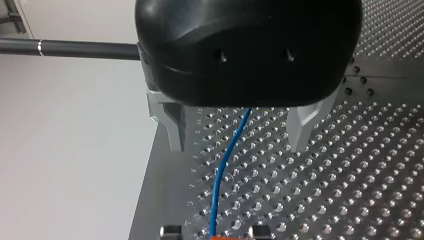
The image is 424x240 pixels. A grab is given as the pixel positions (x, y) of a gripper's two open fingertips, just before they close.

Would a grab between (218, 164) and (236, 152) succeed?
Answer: No

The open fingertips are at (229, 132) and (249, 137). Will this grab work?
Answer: Yes

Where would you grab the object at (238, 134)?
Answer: [[216, 155], [239, 161]]

